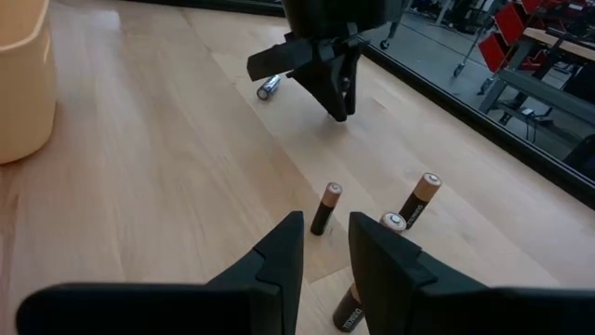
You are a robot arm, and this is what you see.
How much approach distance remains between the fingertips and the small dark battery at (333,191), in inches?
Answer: 2.8 in
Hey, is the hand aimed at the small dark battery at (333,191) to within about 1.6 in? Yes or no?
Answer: Yes
